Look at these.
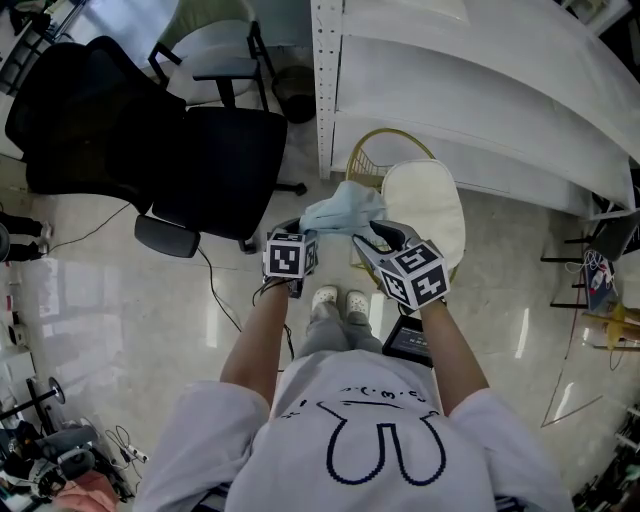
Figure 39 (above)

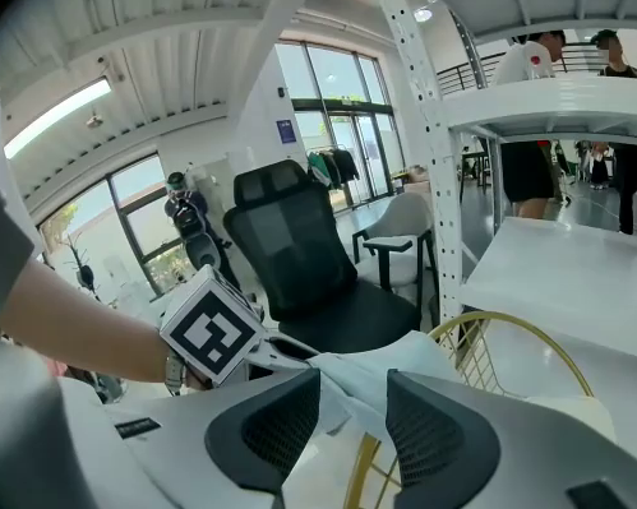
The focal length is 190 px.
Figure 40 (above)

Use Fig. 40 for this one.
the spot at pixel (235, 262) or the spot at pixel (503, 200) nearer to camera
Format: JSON {"estimate": "spot at pixel (503, 200)"}
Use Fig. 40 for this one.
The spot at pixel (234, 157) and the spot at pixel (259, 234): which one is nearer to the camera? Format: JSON {"estimate": "spot at pixel (259, 234)"}
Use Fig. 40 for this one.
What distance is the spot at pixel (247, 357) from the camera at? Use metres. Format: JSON {"estimate_m": 0.16}
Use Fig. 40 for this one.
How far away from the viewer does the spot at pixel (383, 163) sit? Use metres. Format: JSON {"estimate_m": 4.89}
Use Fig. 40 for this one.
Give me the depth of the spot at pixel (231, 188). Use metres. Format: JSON {"estimate_m": 2.65}
